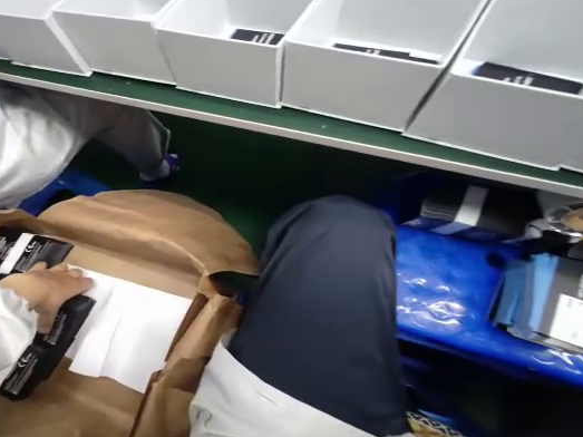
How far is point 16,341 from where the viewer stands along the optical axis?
29.0 centimetres

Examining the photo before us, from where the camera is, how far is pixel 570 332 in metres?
0.400

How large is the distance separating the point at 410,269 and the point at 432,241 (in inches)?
2.33

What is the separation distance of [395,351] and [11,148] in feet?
2.007

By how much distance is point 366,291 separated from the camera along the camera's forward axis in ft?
1.138

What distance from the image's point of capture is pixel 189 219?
507 millimetres

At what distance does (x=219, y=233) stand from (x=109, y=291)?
0.691 ft

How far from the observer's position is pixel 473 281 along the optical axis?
48.7 centimetres

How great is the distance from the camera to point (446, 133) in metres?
0.328

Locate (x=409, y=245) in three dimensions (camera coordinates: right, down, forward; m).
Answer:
(0.147, 0.046, 0.502)

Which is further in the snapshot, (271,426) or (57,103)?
(57,103)

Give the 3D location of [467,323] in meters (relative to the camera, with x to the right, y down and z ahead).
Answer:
(0.195, 0.160, 0.462)

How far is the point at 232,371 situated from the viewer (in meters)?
0.366

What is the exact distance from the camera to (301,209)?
1.261 feet

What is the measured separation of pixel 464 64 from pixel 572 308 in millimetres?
329

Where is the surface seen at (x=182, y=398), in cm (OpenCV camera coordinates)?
(-13.3, 28.8, 41.1)

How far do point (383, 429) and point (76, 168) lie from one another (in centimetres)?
99.5

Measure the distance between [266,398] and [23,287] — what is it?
0.950 feet

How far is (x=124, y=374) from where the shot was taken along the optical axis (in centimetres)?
45.2
